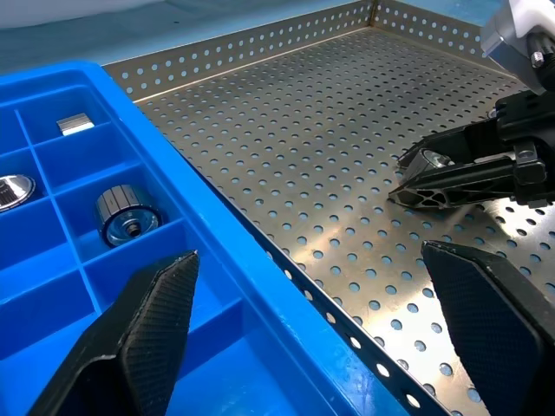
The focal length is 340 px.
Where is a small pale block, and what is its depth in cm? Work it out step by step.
Pixel: (75, 123)
Edges: (60, 129), (89, 119)
Size in pixels = √((89 − 60)² + (129 − 119)²) = 31 px
True size ≈ 2.0 cm
Distance = focal length × true size / size in pixels = 340 × 2.0 / 31 = 21.9 cm
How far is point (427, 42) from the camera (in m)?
0.454
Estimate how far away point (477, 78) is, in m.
0.393
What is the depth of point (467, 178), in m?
0.211
